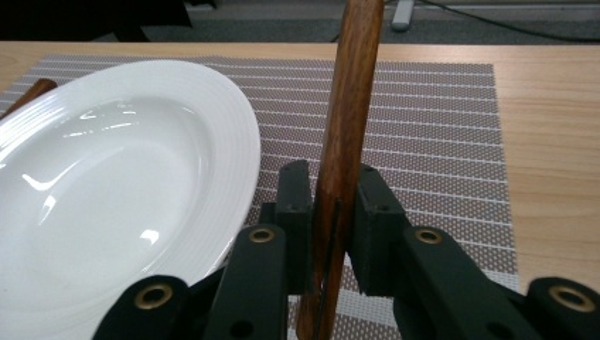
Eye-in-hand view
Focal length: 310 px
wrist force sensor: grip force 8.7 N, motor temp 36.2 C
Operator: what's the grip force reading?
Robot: 8.7 N
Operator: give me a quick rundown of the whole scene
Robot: A dark two-fingered gripper is holding a brown wooden utensil or handle upright over a table. A white plate sits to the left on a grey-brown striped placemat, with the end of another brown wooden item poking out beside it. The tabletop is light wood, and a cable runs along the floor behind it.
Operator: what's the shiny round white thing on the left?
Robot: It's a white plate with a wide ridged rim.
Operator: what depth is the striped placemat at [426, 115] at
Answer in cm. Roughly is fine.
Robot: approx. 20 centimetres
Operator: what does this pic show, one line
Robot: A robot gripper holding a brown wooden stick-like object over a placemat, next to a white plate on a light wood table.
